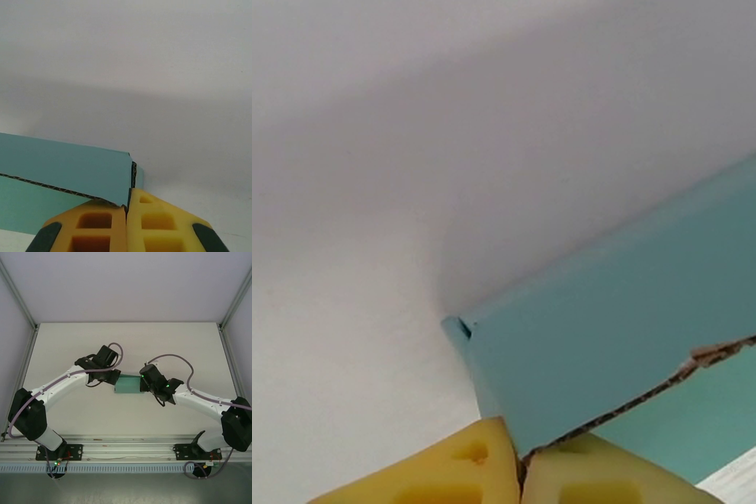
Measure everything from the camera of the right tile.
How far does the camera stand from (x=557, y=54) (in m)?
0.224

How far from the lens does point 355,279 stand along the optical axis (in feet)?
0.706

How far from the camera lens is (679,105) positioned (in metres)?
0.229

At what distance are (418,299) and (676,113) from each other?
0.127 m

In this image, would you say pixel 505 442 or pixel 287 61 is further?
pixel 287 61

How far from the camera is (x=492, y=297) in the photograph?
0.220 metres

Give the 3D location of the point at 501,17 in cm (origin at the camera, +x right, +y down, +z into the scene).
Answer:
(-0.1, -9.2, 22.3)

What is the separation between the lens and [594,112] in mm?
225

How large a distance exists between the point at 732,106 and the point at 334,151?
160mm

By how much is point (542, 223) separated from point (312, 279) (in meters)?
0.089

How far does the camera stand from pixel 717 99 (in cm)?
23.0

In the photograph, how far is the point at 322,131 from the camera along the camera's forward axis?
215 mm

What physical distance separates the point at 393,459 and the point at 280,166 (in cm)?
11.8

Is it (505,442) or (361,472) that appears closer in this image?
(505,442)

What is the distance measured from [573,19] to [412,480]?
200 mm

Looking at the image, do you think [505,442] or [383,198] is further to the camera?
[383,198]

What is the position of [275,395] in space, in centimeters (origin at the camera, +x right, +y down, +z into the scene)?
(-8.4, 5.3, 21.2)

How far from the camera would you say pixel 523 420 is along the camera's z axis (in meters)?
0.084

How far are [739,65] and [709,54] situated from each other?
14 millimetres

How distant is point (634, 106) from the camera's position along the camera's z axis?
0.744ft

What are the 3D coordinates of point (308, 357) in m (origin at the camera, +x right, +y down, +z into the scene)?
(-0.073, 0.039, 0.213)
